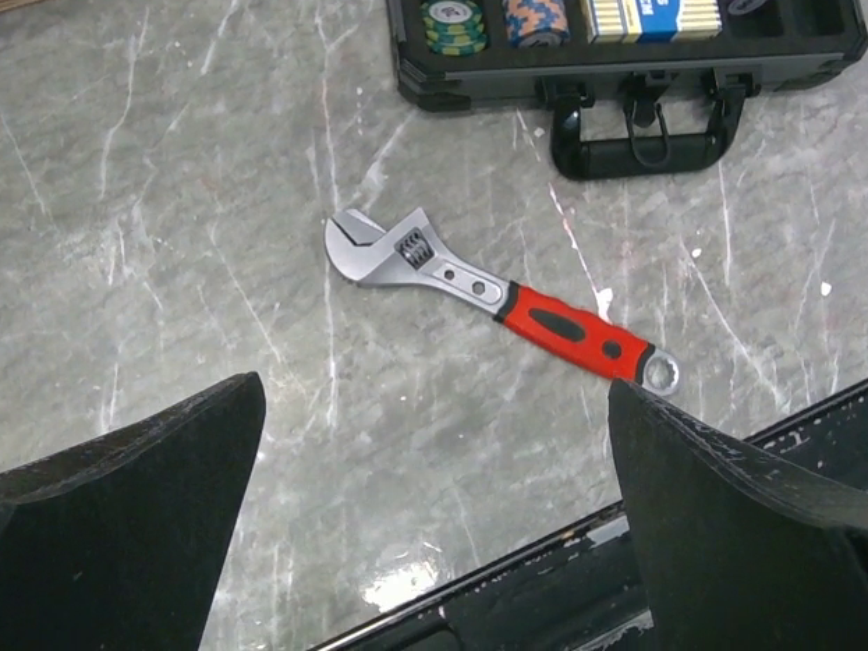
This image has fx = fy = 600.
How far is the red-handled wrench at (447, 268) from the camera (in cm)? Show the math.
True span: about 22.9 cm
Edge pixels: (328, 223), (654, 346)
Apparent span = sqrt((654 - 328)^2 + (346 - 223)^2) = 348 px
Depth = focal length * true span / apparent span = 600 * 22.9 / 348 = 39.5 cm
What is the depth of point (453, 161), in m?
0.413
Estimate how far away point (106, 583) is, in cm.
8.3
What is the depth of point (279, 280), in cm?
38.3
